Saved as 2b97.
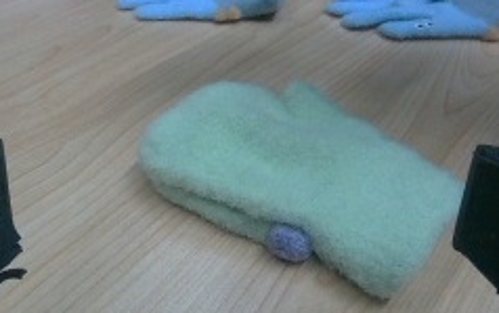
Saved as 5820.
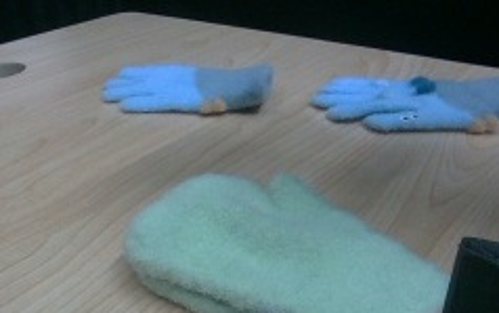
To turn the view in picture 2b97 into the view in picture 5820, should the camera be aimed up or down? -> up
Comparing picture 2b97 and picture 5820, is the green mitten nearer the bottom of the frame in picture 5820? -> yes
